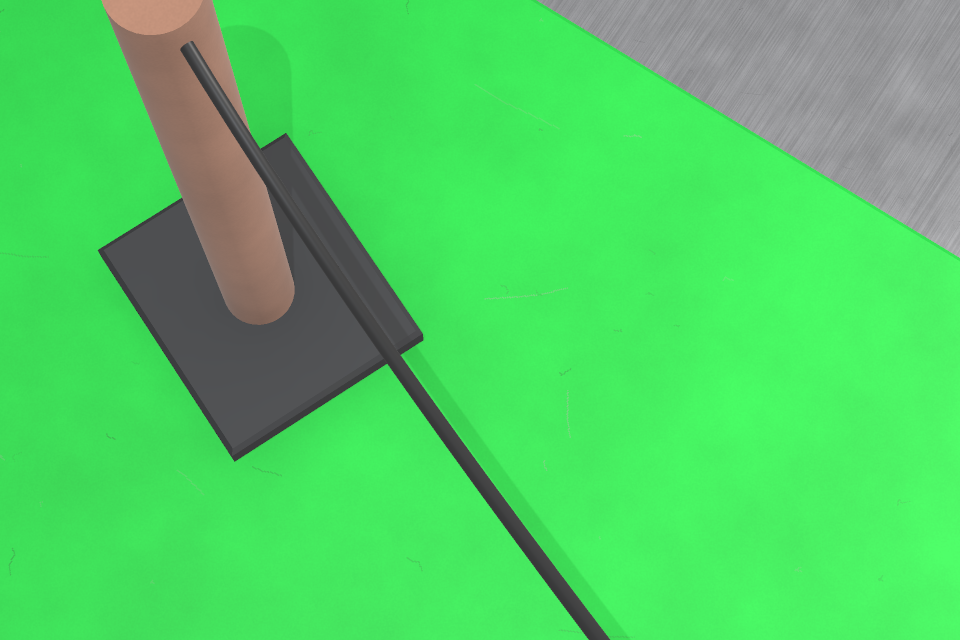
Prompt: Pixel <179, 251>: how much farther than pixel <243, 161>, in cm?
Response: ~18.2 cm.

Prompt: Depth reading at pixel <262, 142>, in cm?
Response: ~93.9 cm.

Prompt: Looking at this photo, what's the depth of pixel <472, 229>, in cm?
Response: ~93.0 cm.

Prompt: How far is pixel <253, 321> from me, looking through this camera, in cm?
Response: ~90.0 cm.

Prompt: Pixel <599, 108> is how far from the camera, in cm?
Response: ~94.3 cm.

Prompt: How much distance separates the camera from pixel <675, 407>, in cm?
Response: ~91.2 cm.

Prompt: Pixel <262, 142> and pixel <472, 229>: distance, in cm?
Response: ~9.4 cm.

